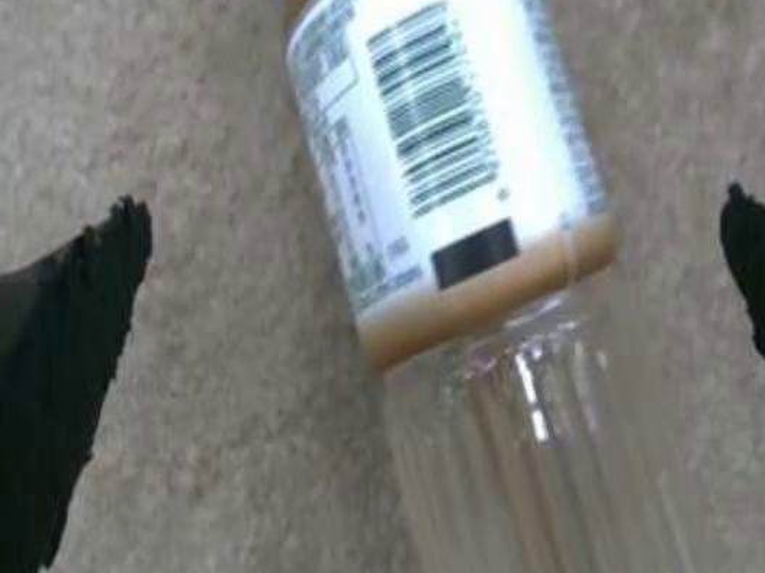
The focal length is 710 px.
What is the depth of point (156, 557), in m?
0.159
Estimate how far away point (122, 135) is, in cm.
17.0
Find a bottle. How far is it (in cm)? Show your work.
Pixel: (472, 229)
Opposite edges: (337, 247), (598, 177)
Span in the image = sqrt((598 - 337)^2 + (247 - 177)^2) = 270 px
Actual span ≈ 4.9 cm
Depth = focal length * actual span / span in the image = 710 * 4.9 / 270 = 12.9 cm
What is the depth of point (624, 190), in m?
0.173
